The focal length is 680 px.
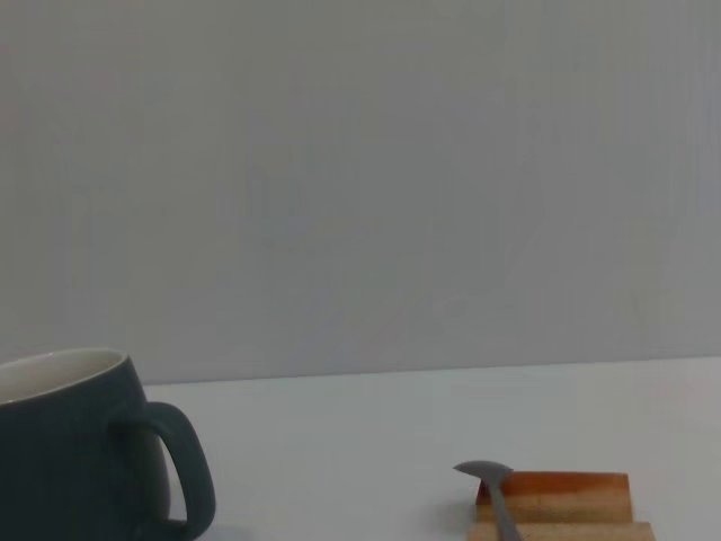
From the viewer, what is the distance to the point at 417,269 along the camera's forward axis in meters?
0.50

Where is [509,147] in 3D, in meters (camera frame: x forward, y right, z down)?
(0.472, 0.098, -0.086)

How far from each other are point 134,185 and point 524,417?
32.5cm

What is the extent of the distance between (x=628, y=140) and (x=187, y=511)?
1.175 ft

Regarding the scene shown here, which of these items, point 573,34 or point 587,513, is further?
point 573,34

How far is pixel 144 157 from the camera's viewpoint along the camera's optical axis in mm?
507

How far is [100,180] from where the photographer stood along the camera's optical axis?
20.34 inches

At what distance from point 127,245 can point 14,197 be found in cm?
9.6

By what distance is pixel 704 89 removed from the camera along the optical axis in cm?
44.8

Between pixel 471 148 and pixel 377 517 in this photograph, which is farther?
pixel 471 148

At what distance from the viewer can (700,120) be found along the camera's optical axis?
454 mm

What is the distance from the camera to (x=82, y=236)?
0.53 metres

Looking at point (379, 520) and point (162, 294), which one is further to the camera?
point (162, 294)

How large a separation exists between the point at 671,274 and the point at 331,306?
243mm

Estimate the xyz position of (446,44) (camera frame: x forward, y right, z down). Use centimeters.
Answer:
(46.0, 5.3, -15.3)

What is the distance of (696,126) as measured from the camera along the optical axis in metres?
0.46

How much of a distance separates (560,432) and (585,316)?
12.7cm

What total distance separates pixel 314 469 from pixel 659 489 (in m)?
0.17

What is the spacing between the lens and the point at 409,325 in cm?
51.2

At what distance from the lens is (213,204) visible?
0.51 meters

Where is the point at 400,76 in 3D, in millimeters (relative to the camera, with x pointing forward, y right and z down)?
(468, 22, -134)
